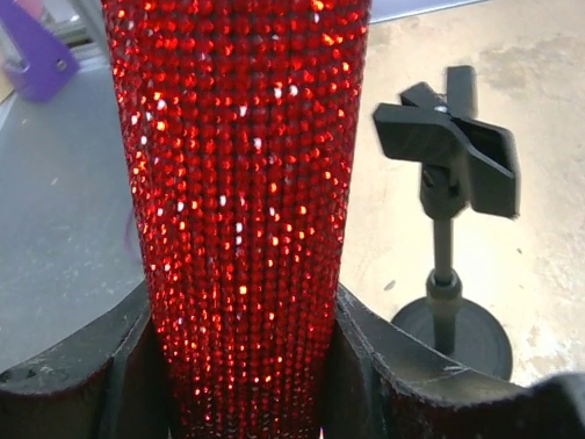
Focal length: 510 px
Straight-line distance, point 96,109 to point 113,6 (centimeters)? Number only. 81.2
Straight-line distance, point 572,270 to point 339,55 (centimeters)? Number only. 49.2
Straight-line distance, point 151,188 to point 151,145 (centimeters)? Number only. 0.8
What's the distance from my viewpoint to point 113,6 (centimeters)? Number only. 6.6
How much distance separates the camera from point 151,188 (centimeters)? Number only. 7.7
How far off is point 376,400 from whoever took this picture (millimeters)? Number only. 34
